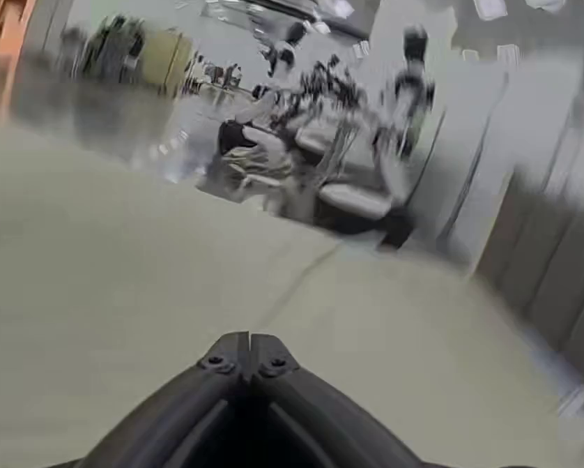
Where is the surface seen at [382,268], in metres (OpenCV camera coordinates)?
(0.202, 0.079, 0.875)

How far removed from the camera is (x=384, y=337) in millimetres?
600

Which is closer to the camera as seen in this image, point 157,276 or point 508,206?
point 157,276

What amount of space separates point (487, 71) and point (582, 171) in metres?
2.942

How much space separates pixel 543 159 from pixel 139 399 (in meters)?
1.072

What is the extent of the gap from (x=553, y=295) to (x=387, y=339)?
52.0 centimetres

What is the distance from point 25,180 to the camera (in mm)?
774

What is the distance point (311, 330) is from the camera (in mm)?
574

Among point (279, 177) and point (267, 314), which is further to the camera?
point (279, 177)

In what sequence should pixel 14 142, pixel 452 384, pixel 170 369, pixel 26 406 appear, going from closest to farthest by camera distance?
pixel 26 406
pixel 170 369
pixel 452 384
pixel 14 142

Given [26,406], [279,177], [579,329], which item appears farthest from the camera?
[279,177]

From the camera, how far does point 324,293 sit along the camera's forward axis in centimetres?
69.6

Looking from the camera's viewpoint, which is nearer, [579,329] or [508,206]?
[579,329]

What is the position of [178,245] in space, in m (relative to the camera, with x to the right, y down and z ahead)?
(-0.212, 0.024, 0.724)

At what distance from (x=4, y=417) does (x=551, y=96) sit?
3045 millimetres

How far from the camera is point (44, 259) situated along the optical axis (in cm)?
52.7

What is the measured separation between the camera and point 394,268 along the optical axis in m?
0.887

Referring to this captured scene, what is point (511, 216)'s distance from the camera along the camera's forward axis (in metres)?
1.054

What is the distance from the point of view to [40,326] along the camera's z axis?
0.403 meters

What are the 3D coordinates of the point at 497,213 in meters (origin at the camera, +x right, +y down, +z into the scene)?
(0.640, -0.046, 1.137)

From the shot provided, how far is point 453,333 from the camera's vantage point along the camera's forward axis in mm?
650

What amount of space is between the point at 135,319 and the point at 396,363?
360 millimetres

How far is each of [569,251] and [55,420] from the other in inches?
38.90
